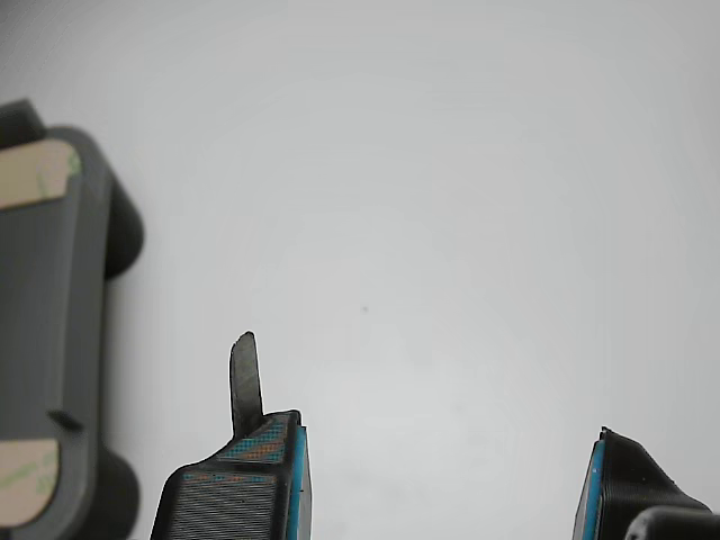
3D distance between the surface at 320,339 and the surface at 141,54:
190mm
range to the surface at 147,353:
304mm
viewer distance to the surface at 141,54:
375mm
the surface at 126,332 distance from lens:
309mm
distance the surface at 92,433 to the surface at 147,353:
67mm
lens-to-surface at 194,114 distance:
354mm
the surface at 92,433 z-depth:
242mm
farther item, the surface at 88,309 vs the surface at 320,339:
the surface at 320,339
